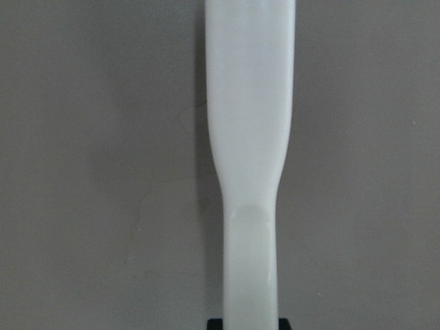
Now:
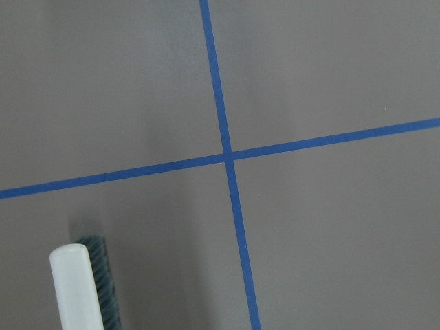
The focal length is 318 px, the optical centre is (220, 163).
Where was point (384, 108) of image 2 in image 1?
out of view
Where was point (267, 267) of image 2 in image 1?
out of view
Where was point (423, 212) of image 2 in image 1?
out of view
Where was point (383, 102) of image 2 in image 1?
out of view
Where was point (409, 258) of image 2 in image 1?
out of view
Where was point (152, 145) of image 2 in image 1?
out of view
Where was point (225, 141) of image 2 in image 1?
out of view
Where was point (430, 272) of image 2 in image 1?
out of view
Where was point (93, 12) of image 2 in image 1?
out of view
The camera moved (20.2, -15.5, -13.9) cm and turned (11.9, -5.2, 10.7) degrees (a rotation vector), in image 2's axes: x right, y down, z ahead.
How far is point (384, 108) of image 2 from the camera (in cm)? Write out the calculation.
In image 1: out of view, so can't triangulate
Depth ≈ 36.2 cm
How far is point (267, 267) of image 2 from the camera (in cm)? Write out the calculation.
In image 1: out of view, so can't triangulate
Depth ≈ 35.3 cm
